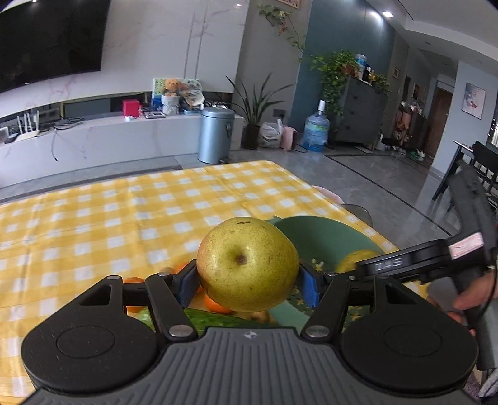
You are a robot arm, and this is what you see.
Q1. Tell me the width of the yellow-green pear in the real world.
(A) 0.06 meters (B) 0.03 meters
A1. A

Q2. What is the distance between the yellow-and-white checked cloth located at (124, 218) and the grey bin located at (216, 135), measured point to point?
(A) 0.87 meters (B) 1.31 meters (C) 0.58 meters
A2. B

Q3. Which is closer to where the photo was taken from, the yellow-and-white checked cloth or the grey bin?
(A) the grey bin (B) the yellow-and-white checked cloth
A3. B

